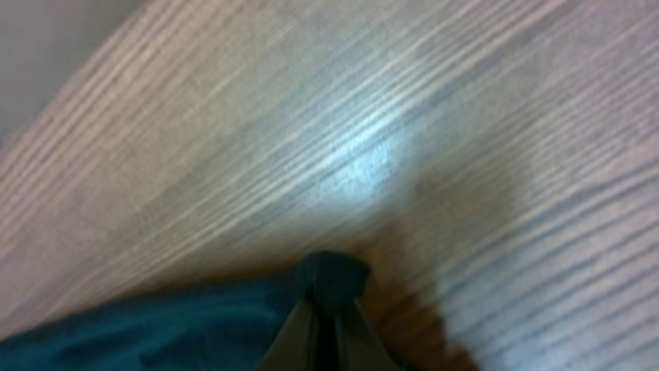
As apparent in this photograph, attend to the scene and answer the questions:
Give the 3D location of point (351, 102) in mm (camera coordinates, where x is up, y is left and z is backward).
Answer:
(48, -15, -197)

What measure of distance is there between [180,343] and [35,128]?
0.201m

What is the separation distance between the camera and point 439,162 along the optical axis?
0.187 meters

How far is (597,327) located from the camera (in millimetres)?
171

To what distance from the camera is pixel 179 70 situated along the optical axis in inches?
8.85

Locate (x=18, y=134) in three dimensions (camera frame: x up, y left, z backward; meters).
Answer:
(0.039, 0.244, -0.262)

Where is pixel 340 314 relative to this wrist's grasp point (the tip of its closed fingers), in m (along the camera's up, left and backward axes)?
(0.006, -0.003, 0.020)

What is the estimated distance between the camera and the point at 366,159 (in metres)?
0.196

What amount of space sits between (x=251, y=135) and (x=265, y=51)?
54 mm

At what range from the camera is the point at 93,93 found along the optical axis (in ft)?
0.797

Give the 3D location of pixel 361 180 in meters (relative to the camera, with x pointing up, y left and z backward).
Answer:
(0.002, -0.021, -0.197)

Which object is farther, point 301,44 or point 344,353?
point 301,44

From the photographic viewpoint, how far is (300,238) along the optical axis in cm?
20.8

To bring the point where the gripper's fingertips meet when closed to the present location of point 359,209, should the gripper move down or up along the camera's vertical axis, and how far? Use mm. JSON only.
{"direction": "up", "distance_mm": 20}

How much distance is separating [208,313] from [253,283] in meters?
0.037

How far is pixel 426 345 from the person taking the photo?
0.630ft

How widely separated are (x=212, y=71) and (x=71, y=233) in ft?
0.549

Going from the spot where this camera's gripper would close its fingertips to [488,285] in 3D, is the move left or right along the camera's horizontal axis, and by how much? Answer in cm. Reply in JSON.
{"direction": "right", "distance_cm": 8.9}

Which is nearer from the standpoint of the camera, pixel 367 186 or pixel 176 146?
pixel 367 186

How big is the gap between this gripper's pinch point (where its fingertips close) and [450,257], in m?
0.116

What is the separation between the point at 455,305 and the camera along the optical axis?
0.615 feet

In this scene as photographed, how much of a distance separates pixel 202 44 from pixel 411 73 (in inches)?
5.40

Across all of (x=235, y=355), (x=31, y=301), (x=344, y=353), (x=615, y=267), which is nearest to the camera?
(x=344, y=353)

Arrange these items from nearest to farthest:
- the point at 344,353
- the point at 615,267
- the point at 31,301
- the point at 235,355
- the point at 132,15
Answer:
the point at 344,353
the point at 615,267
the point at 235,355
the point at 132,15
the point at 31,301

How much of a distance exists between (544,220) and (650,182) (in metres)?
0.050

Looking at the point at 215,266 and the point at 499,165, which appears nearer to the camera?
the point at 499,165

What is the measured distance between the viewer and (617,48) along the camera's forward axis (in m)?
0.164
